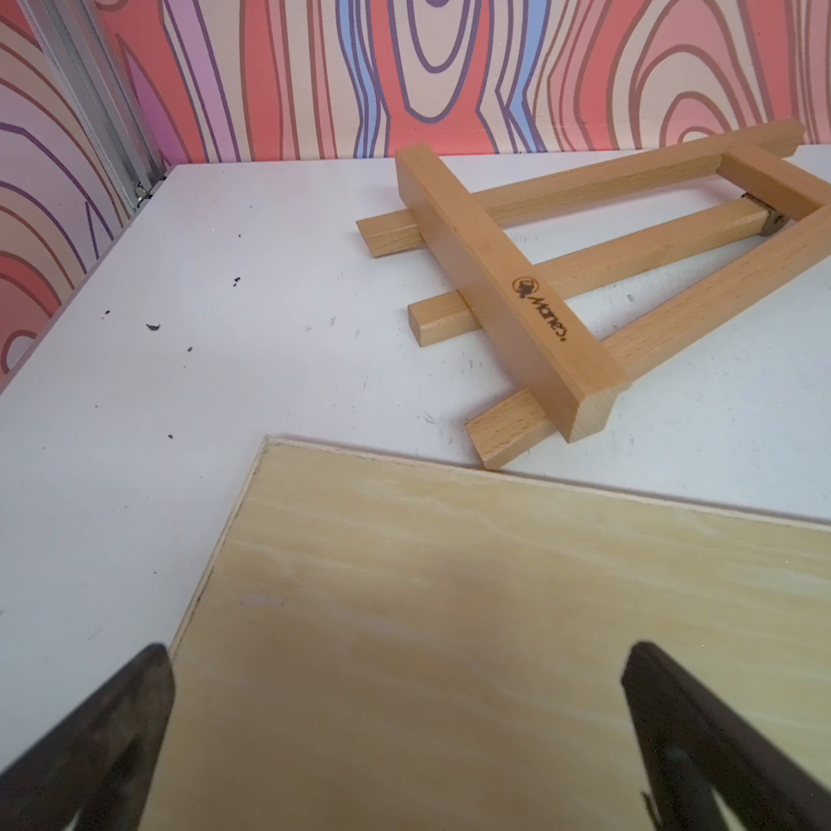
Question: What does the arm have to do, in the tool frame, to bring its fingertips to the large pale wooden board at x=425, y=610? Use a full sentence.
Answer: It's 0.009 m to the right, 0.039 m down and 0.048 m forward in the gripper's frame.

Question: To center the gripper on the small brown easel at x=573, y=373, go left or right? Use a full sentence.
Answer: To bring the tool in line with the small brown easel at x=573, y=373, nudge it right.

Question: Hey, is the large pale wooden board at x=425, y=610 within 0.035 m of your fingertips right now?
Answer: no

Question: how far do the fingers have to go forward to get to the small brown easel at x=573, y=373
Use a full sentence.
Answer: Along the gripper's pointing direction, the small brown easel at x=573, y=373 lies ahead of the fingertips by 0.090 m.

